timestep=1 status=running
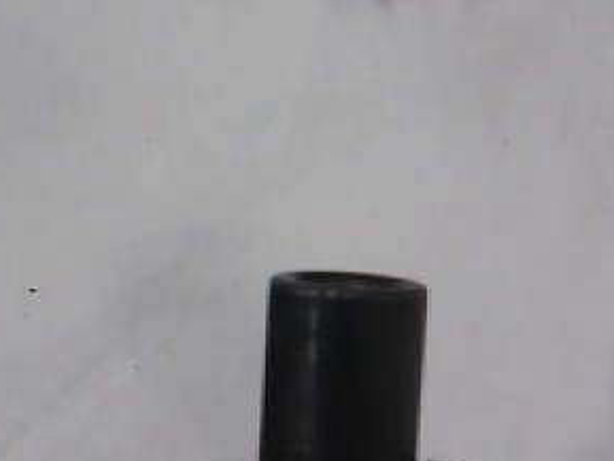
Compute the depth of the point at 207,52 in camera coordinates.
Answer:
11.9 inches
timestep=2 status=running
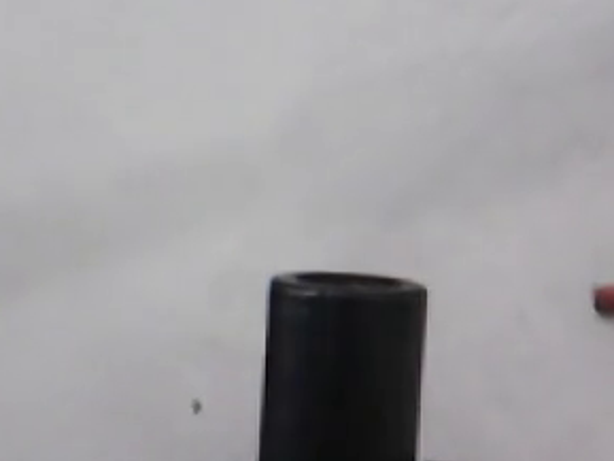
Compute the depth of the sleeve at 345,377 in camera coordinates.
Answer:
4.4 inches
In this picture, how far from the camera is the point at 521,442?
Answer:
13.4 inches
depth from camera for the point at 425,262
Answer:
15.3 inches
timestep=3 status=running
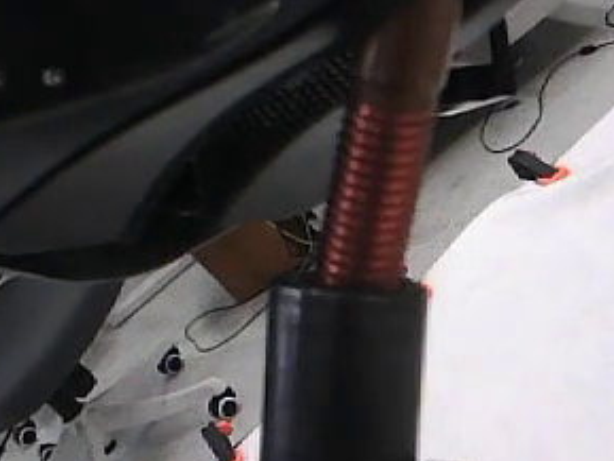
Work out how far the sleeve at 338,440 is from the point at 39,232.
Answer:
2.0 inches
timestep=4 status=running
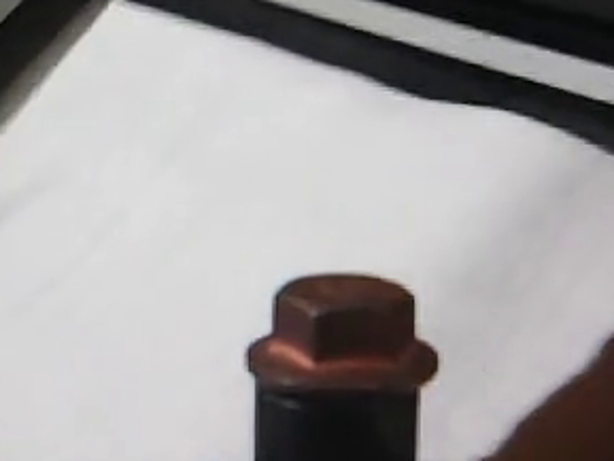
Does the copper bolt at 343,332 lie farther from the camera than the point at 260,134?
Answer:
no
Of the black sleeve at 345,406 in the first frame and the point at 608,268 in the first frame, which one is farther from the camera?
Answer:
the point at 608,268 in the first frame
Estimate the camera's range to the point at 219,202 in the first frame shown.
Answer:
11.6 inches
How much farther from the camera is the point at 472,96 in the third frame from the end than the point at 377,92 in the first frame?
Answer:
5.0 inches
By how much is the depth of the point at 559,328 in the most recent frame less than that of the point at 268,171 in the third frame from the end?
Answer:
3.4 inches
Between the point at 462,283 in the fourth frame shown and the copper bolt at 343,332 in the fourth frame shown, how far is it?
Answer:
11.2 inches
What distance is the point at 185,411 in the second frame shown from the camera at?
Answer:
15.1 inches
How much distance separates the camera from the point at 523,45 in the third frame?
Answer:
116.4 inches
